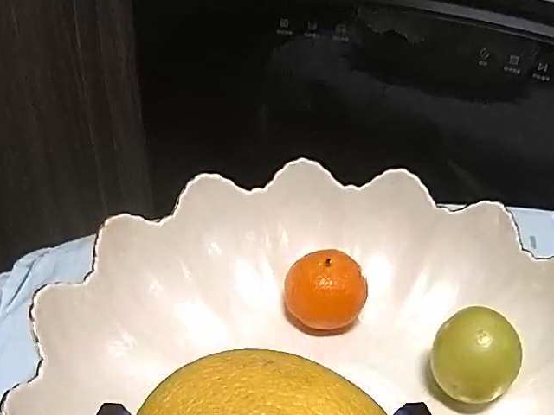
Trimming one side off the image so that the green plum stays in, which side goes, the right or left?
left

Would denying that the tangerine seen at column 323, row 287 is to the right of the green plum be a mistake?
no

